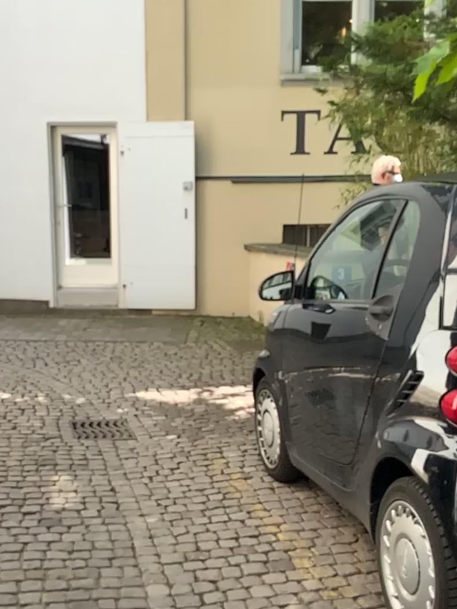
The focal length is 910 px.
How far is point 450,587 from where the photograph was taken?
2.72 meters

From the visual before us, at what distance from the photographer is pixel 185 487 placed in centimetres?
459

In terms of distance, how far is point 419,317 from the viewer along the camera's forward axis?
3116 millimetres

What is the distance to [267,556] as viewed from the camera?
374 cm

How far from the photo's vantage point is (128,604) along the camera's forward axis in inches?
129

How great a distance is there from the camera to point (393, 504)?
3112 mm

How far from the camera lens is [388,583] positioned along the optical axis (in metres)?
3.07

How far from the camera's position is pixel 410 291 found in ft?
10.4
